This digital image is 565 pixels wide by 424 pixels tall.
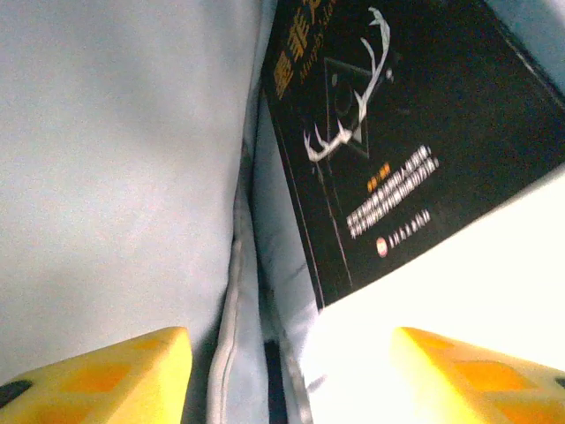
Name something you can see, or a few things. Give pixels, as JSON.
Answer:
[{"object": "book", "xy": [397, 132]}]

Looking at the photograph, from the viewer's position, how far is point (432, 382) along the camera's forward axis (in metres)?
0.07

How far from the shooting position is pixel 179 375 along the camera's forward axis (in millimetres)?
85

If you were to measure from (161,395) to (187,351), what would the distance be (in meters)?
0.02

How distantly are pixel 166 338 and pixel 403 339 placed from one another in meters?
0.06

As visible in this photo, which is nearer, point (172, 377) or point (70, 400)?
point (70, 400)

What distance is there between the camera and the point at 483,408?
2.14 inches

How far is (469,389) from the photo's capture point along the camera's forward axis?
0.198 ft

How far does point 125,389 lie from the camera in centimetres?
6.0

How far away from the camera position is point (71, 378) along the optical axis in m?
0.07

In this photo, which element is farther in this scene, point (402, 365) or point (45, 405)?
point (402, 365)

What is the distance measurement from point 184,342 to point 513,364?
7.4cm

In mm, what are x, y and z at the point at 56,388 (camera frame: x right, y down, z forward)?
(-41, 31, 62)

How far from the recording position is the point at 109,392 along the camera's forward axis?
6.0 cm

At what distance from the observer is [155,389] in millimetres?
70

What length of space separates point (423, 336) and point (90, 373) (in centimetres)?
7.3

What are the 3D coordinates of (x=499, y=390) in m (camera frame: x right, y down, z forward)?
(0.038, 0.031, 0.060)
